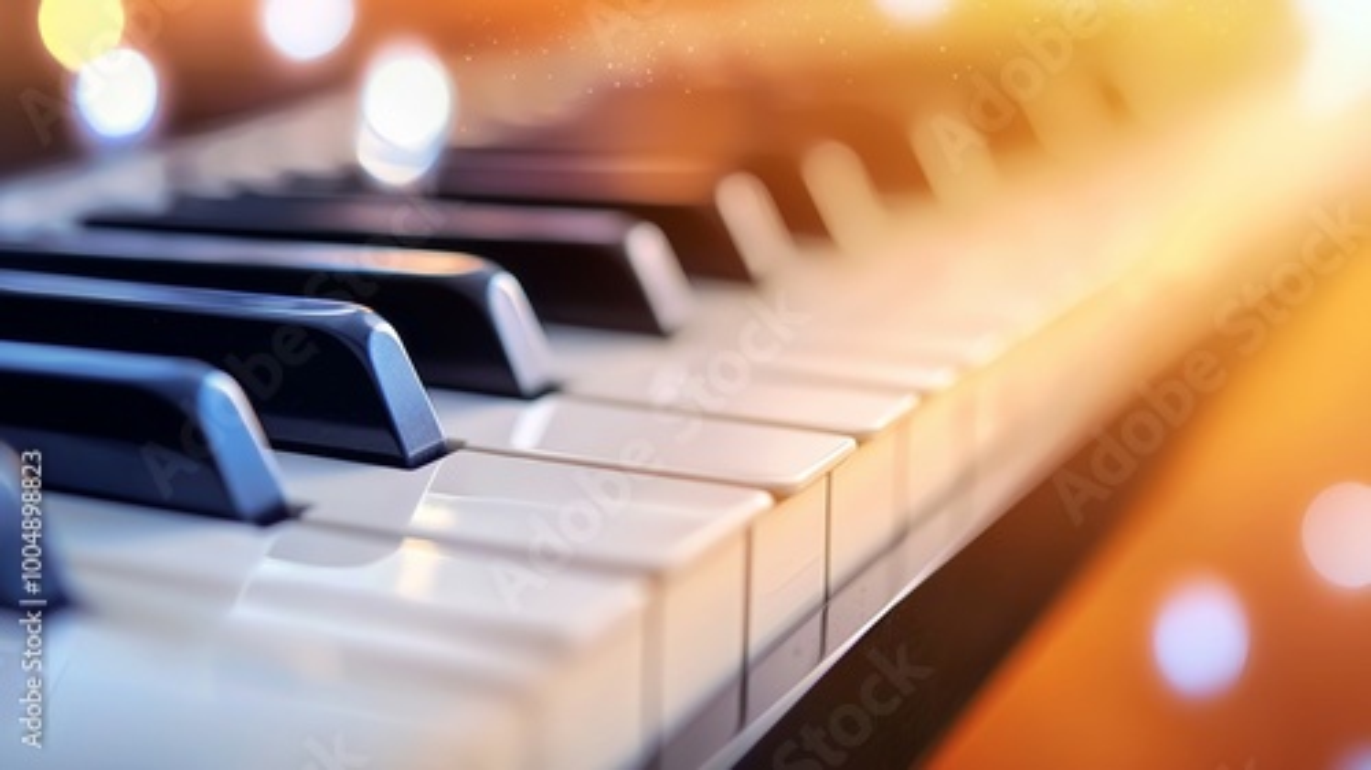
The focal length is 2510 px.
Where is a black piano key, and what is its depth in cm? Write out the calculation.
Position in the image: (500, 234)
Edges: (94, 217), (681, 283)
Span in the image = √((681 − 94)² + (283 − 217)²) = 591 px
Real span ≈ 7.3 cm
Distance = focal length × real span ÷ span in the image = 2510 × 7.3 ÷ 591 = 31.0 cm
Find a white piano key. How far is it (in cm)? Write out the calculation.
Position in the image: (579, 541)
Edges: (283, 458), (744, 601)
Span in the image = √((744 − 283)² + (601 − 458)²) = 483 px
Real span ≈ 4.4 cm
Distance = focal length × real span ÷ span in the image = 2510 × 4.4 ÷ 483 = 22.9 cm
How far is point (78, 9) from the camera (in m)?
0.328
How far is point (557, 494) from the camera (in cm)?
23.9
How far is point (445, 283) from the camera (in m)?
0.274
